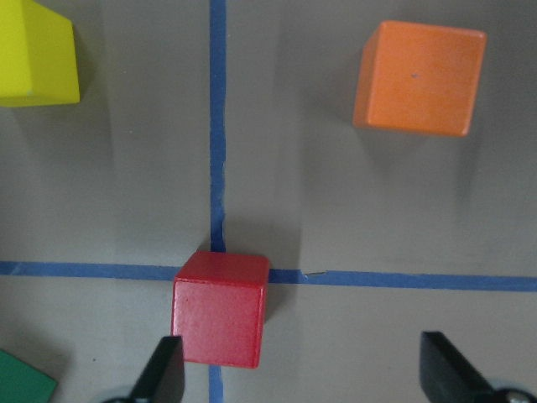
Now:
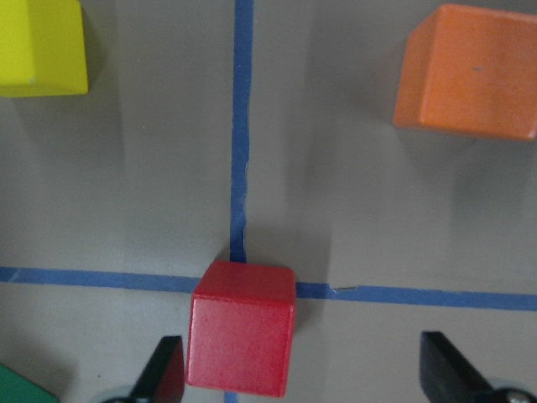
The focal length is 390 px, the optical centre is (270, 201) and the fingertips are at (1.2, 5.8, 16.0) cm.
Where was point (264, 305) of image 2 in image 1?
[239, 286]
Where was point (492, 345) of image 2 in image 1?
[449, 322]
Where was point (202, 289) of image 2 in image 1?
[183, 273]
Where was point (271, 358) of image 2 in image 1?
[245, 333]
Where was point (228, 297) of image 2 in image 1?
[206, 280]
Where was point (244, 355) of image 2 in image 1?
[221, 331]
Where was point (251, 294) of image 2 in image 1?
[227, 277]
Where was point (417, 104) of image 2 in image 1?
[366, 107]
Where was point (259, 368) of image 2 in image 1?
[235, 343]
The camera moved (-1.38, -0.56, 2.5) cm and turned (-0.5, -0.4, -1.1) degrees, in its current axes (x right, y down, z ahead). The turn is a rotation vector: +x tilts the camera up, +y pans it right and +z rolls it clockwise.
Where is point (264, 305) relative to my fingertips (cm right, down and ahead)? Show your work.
In image 1: (239, 286)
Lens distortion: small
With the camera's turn undone = (239, 286) rotated by (0.5, 0.4, 1.1) degrees = (240, 282)
Shift in x = 240 - 264 = -24 px
Pixels from centre = 240 - 270 = -30 px
Depth = (focal length · move right - pixels from centre · move ahead) / shift = (390 · (-1.38) - (-30) · 2.5) / (-24) = (-538.2 - (-75)) / (-24) = -463.2 / (-24) = 19.3 cm
Right of the camera = (x - centre x) · depth / focal length = (264 - 270) · 19.3 / 390 = -0.3 cm
Down from the camera = (y - centre y) · depth / focal length = (305 - 201) · 19.3 / 390 = 5.1 cm
Offset = (right, down, depth) - fingertips = (-0.3, 5.1, 19.3) - (1.2, 5.8, 16.0) = (-1.5, -0.7, 3.3) cm
Between the fingers? no
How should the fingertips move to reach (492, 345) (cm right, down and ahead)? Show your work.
In image 1: (449, 322)
Lens distortion: small
With the camera's turn undone = (449, 322) rotated by (0.5, 0.4, 1.1) degrees = (449, 322)
Shift in x = 449 - 492 = -43 px
Pixels from centre = 449 - 270 = 179 px
Depth = (focal length · move right - pixels from centre · move ahead) / shift = (390 · (-1.38) - 179 · 2.5) / (-43) = (-538.2 - 447.5) / (-43) = -985.7 / (-43) = 22.9 cm
Right of the camera = (x - centre x) · depth / focal length = (492 - 270) · 22.9 / 390 = 13.0 cm
Down from the camera = (y - centre y) · depth / focal length = (345 - 201) · 22.9 / 390 = 8.5 cm
Offset = (right, down, depth) - fingertips = (13.0, 8.5, 22.9) - (1.2, 5.8, 16.0) = (11.8, 2.7, 6.9) cm
Between the fingers? no
